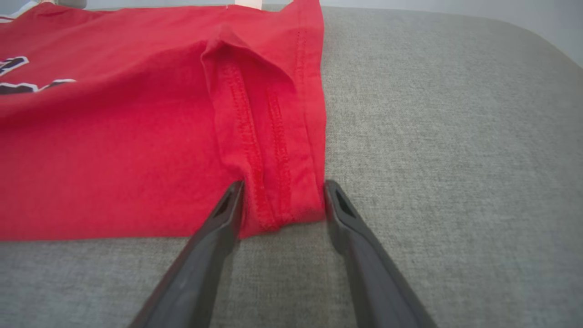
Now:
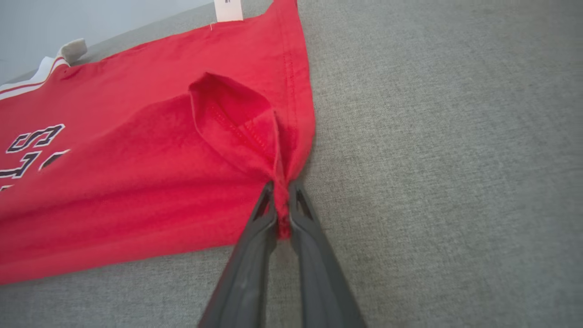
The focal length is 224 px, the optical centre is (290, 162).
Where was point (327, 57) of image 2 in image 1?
[407, 168]
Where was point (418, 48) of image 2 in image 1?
[530, 193]
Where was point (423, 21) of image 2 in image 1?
[524, 142]
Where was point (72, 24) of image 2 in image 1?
out of view
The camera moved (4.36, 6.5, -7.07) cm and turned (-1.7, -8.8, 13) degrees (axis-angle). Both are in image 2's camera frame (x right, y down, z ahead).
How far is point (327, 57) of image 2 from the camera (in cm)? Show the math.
Same point in image 1: (407, 168)
Lens distortion: small
Without the rotation = (407, 168) rotated by (1.7, 8.8, -13) degrees = (452, 128)
Shift in x = 452 - 327 = 125 px
Pixels from centre = 452 - 290 = 162 px
Depth = (focal length * move right - pixels from centre * move ahead) / shift = (224 * 4.36 - 162 * (-7.07)) / 125 = (976.64 - (-1145.34)) / 125 = 2121.98 / 125 = 17.0 cm
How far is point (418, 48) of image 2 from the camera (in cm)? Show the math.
Same point in image 1: (530, 193)
Lens distortion: too large to triangulate
Estimated depth ≈ 15.8 cm
